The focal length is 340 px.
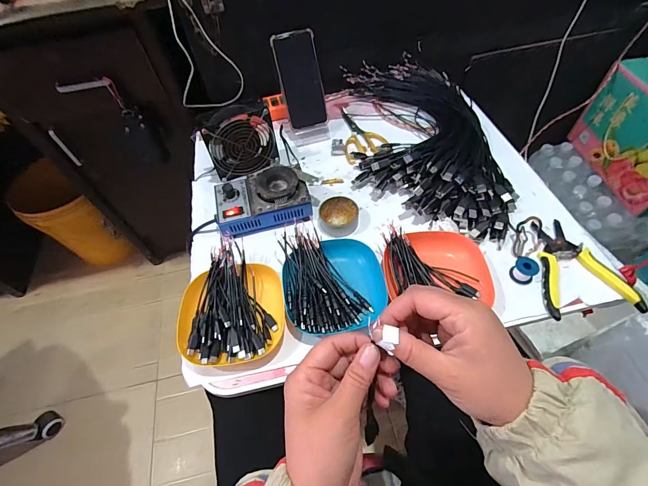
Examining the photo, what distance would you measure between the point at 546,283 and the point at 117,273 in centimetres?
120.3

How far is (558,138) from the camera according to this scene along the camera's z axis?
101.8cm

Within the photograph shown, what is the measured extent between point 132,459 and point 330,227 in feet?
2.581

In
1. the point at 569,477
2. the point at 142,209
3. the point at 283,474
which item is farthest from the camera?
the point at 142,209

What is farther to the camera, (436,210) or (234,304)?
(436,210)

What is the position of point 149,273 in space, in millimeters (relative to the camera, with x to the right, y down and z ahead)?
(-573, 99, 1105)

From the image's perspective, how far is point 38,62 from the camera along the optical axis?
1.965 ft

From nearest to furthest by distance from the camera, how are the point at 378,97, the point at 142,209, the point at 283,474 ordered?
the point at 283,474 → the point at 378,97 → the point at 142,209

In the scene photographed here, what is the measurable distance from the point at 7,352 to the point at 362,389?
123.9 cm

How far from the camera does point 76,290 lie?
1.111 meters

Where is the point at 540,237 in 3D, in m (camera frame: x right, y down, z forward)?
(0.326, -0.008, 0.506)

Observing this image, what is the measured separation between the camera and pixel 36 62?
0.598 metres

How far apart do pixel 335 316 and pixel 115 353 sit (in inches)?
33.52

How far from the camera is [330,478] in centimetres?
22.7

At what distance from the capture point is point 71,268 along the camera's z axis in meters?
1.151

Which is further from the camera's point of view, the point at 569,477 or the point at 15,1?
the point at 15,1

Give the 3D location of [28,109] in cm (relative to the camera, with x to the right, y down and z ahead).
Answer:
(-57.3, -25.9, 65.2)

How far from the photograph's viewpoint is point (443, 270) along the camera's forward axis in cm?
48.3

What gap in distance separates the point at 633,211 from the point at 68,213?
154.6cm

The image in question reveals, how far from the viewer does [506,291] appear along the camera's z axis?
0.464 m

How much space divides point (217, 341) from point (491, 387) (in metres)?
0.322

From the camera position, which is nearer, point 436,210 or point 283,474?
point 283,474

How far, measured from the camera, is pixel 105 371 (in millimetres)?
955
